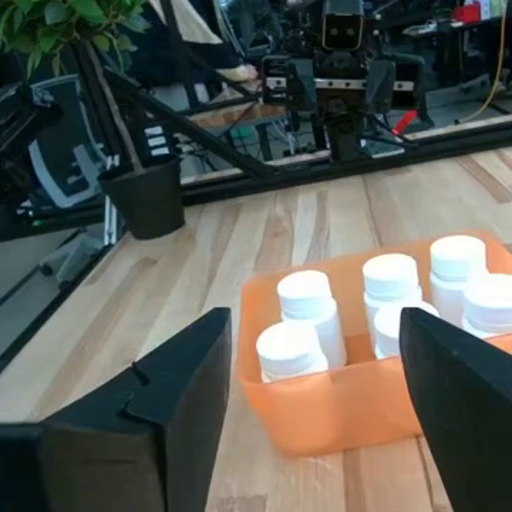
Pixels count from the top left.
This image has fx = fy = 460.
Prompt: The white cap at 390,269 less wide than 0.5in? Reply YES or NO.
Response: NO.

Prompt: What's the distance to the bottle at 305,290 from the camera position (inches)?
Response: 10.6in.

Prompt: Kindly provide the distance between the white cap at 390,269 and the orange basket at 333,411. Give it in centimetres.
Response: 8.5cm.

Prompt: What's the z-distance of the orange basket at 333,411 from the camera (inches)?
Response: 10.0in.

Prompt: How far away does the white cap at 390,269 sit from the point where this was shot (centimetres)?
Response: 26.1cm.

